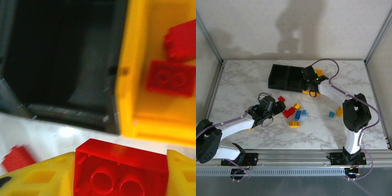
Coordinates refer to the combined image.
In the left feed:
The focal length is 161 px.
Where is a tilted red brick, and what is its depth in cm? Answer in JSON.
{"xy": [189, 38], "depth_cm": 15.7}
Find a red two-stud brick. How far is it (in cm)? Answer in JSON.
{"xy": [121, 169], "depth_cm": 8.2}
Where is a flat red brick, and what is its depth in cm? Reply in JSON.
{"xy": [172, 78], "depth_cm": 16.8}
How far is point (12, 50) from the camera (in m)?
0.151
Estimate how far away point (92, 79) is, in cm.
20.9
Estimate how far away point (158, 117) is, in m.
0.185
